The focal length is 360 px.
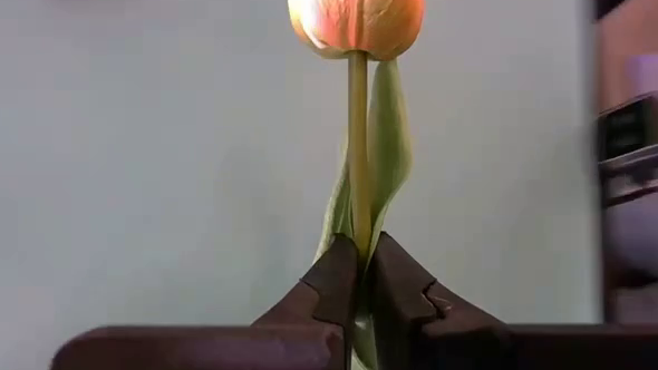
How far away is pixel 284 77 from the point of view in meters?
0.24

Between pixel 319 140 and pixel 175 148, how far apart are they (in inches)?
3.42

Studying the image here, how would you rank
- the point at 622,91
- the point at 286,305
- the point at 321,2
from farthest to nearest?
the point at 622,91 → the point at 321,2 → the point at 286,305

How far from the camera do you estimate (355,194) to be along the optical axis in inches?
3.87

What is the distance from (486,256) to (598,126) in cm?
16.2

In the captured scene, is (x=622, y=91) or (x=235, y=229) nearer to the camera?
(x=235, y=229)

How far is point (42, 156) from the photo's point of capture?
191 mm

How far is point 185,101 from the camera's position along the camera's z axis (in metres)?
0.22

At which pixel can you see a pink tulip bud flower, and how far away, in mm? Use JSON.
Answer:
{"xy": [354, 15], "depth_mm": 91}

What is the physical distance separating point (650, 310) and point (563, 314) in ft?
0.21

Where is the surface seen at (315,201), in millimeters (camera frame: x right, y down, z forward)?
(-9, 10, 219)

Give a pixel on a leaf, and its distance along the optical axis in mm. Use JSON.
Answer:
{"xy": [388, 128], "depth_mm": 104}

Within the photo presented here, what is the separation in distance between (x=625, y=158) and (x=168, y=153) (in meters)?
0.31

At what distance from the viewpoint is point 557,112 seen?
11.41 inches

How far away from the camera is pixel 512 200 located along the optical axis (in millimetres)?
254

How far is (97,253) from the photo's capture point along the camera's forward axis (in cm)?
18.3

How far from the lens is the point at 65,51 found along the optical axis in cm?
21.1

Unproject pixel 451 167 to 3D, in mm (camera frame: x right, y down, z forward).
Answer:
(84, -12, 250)

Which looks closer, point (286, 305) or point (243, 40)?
point (286, 305)
